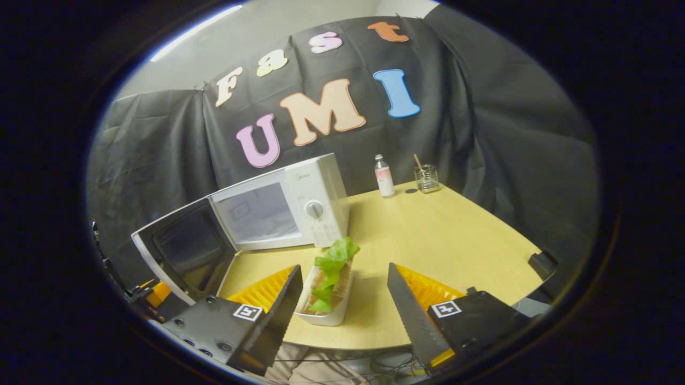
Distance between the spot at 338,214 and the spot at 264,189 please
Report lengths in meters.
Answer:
approximately 0.200 meters
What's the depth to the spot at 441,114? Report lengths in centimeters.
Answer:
approximately 64.3 centimeters
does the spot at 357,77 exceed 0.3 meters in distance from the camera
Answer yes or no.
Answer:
yes
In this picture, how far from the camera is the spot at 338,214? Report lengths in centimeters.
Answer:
approximately 42.7 centimeters
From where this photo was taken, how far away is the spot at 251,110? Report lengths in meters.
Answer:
approximately 0.757 meters
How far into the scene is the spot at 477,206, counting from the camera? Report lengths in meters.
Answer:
approximately 0.393 meters
